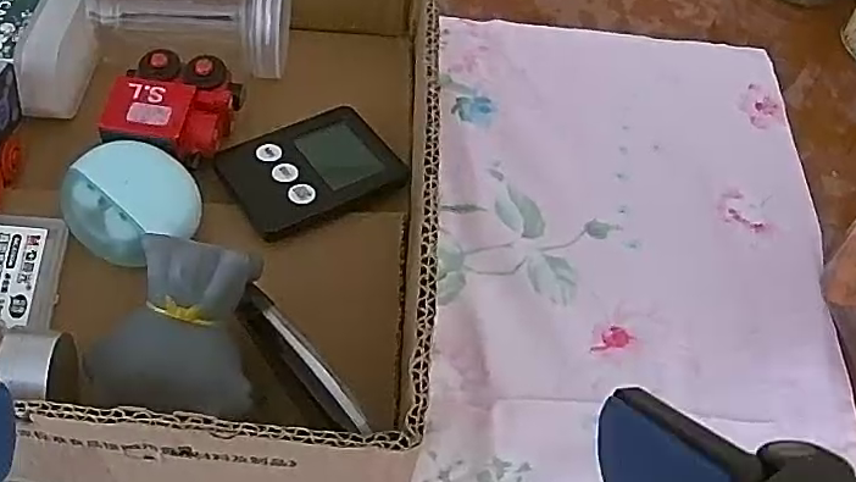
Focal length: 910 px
Which way, right or left, is the wrong direction to pan the camera to centre the partly hidden tape dispenser?
A) left
B) right
B)

To centre the partly hidden tape dispenser, which direction would be counterproductive to pan, right or left?
A) right
B) left
A)

